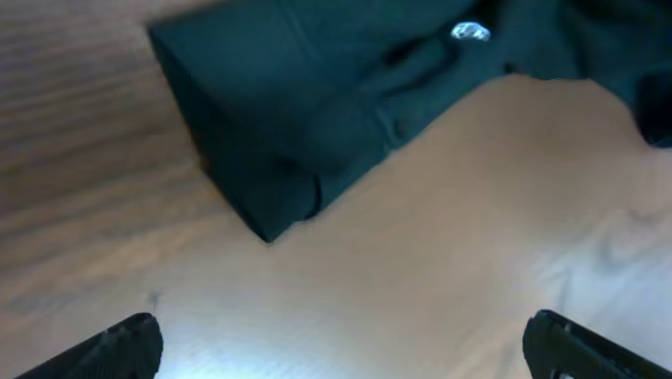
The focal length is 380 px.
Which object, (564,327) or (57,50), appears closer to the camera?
(564,327)

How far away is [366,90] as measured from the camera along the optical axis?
0.228 meters

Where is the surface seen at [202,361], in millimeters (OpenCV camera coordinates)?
(-66, 86, 189)

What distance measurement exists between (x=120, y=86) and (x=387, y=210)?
16.8 centimetres

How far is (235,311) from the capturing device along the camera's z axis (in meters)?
0.200

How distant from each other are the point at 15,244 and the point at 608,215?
45.3cm

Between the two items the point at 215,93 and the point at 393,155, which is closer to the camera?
the point at 215,93

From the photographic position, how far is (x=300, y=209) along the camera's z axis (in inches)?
8.33

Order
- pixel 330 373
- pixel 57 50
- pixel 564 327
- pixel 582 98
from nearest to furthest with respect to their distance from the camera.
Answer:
pixel 564 327, pixel 57 50, pixel 330 373, pixel 582 98

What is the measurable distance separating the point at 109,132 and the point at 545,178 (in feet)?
1.079

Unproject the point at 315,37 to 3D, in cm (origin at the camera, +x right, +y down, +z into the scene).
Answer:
(-1.2, -8.7, 22.1)

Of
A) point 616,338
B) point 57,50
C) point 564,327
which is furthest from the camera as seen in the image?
point 616,338

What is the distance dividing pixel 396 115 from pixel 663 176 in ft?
1.291

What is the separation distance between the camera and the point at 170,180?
7.81 inches

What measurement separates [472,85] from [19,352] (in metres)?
0.299

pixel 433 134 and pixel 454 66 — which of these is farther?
pixel 433 134

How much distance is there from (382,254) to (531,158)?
176 millimetres

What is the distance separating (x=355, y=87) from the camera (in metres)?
0.226

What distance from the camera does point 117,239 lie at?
0.601 feet

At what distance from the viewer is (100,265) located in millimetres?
178

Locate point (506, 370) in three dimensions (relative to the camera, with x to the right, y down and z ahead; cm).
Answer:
(12.5, 13.3, 27.4)

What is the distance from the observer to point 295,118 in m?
0.211

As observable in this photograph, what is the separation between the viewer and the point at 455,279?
268 mm
